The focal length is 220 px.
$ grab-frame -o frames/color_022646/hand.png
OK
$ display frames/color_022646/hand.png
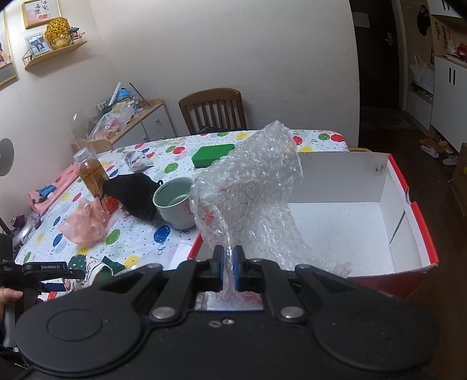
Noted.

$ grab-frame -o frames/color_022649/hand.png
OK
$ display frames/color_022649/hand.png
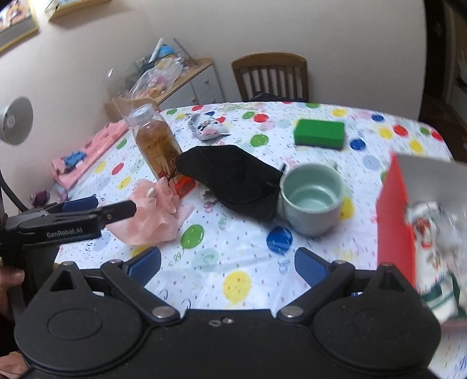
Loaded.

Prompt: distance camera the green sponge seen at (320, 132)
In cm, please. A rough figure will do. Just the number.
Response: 39

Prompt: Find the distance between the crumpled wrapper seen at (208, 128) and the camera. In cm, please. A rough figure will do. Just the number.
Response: 50

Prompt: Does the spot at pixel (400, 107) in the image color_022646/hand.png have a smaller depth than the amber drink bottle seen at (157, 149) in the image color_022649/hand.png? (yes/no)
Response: No.

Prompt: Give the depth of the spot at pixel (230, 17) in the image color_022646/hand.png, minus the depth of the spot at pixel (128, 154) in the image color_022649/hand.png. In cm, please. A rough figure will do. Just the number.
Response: 28

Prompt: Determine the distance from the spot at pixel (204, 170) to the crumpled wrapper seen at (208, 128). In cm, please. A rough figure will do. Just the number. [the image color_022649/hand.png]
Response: 19

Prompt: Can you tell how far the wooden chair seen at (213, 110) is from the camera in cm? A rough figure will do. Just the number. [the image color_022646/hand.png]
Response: 129

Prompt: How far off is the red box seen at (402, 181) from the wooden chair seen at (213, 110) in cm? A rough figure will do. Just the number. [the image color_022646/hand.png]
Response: 123

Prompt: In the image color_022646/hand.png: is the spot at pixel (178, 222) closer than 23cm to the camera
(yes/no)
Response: No.

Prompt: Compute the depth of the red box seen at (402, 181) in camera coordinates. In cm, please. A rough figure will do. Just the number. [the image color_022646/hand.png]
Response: 22

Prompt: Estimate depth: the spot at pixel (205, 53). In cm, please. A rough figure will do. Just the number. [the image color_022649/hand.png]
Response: 107

